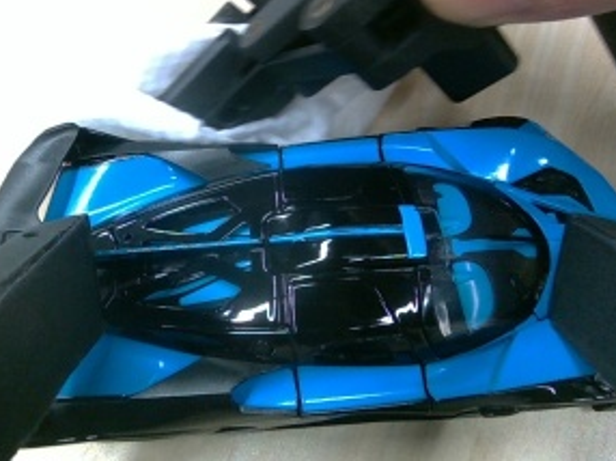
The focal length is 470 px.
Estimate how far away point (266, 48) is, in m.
0.097
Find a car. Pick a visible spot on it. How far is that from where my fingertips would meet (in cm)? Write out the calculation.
Where the fingertips would meet: at (318, 233), depth ≈ 11.4 cm
Car: at (326, 272), depth ≈ 9.7 cm
Forward = object depth - fingertip depth = 9.7 - 11.4 = -1.7 cm
Right of the fingertips ≈ 0.0 cm
Down from the fingertips ≈ 0.7 cm
Total distance = √(forward² + right² + down²) = √((-1.7)² + 0.0² + 0.7²) = 1.8 cm
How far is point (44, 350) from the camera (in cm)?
6.5
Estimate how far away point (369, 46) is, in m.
0.082
